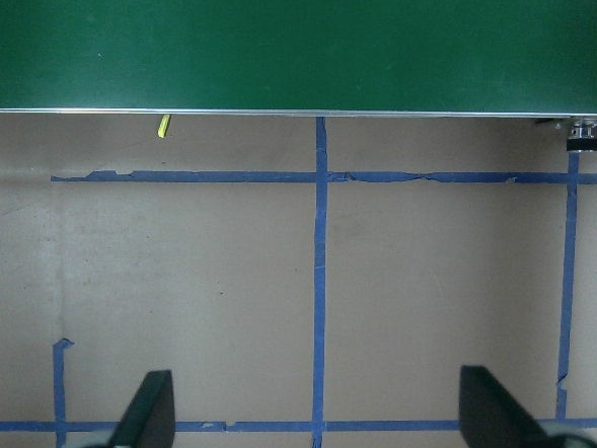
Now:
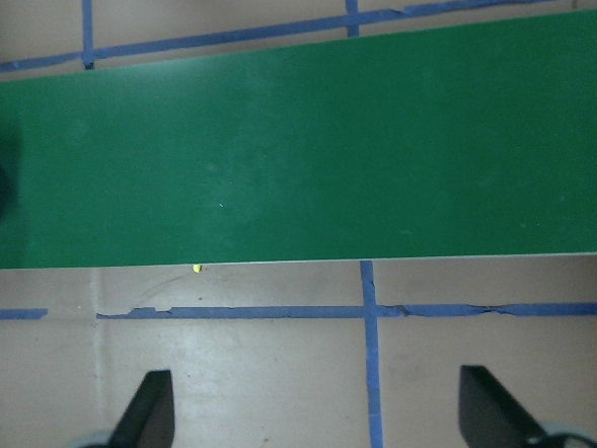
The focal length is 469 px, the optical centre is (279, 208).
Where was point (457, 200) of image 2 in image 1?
[411, 62]
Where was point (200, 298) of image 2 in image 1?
[162, 162]
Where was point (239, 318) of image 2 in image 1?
[200, 182]
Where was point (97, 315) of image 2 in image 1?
[52, 178]
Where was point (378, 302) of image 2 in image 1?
[329, 169]
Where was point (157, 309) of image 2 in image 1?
[118, 172]
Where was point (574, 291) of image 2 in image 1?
[485, 162]
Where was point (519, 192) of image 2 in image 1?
[460, 58]
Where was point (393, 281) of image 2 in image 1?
[343, 150]
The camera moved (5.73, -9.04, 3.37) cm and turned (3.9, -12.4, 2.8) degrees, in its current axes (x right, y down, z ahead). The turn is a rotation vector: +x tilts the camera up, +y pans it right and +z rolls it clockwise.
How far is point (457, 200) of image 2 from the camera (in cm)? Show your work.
Same point in image 1: (411, 62)
Lens distortion: small
Corrected for the turn = (411, 62) rotated by (-3.9, 12.4, -2.8) degrees = (518, 76)
Disparity in y = 76 - 200 = -124 px
Pixels from centre = 76 - 208 = -132 px
Depth = (focal length * move down - pixels from centre * move ahead) / disparity = (469 * (-9.04) - (-132) * 3.37) / (-124) = (-4239.76 - (-444.84)) / (-124) = -3794.92 / (-124) = 30.6 cm
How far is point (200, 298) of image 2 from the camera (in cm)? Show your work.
Same point in image 1: (162, 162)
Lens distortion: small
Corrected for the turn = (162, 162) rotated by (-3.9, 12.4, -2.8) degrees = (265, 198)
Disparity in y = 198 - 298 = -100 px
Pixels from centre = 198 - 208 = -10 px
Depth = (focal length * move down - pixels from centre * move ahead) / disparity = (469 * (-9.04) - (-10) * 3.37) / (-100) = (-4239.76 - (-33.7)) / (-100) = -4206.06 / (-100) = 42.1 cm
